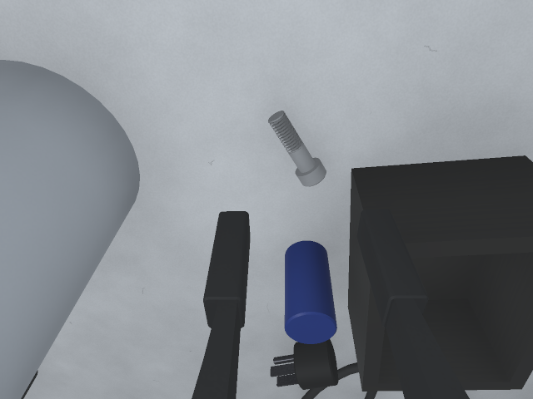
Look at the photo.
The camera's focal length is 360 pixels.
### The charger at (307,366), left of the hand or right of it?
It's right for the charger at (307,366).

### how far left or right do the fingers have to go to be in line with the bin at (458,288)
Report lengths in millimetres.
Something like 96 mm right.

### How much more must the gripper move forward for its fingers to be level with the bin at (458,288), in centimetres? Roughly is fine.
Still 4 cm.

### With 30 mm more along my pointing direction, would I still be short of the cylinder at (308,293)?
Nope

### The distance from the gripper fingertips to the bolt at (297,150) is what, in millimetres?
About 41 mm.

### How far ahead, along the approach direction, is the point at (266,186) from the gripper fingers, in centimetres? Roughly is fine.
5 cm along the approach axis.

